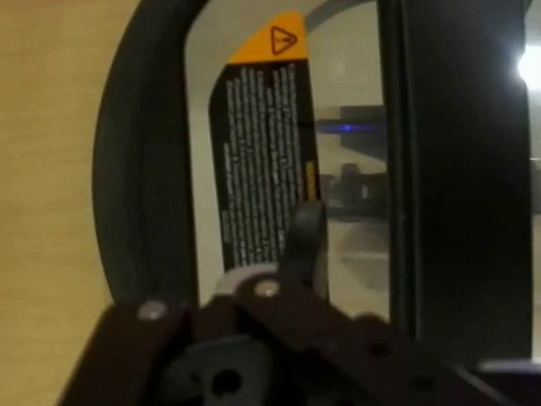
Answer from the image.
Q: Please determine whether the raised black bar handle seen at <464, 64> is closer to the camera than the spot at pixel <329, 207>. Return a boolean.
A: true
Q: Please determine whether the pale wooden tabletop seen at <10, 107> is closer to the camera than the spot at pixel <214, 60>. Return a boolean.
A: false
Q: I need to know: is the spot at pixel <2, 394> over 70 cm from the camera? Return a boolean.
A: false
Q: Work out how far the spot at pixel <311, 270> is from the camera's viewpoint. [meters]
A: Around 0.128 m.
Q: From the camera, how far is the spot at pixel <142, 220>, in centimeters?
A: Roughly 23.7 cm.
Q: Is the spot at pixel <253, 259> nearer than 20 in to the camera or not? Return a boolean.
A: true
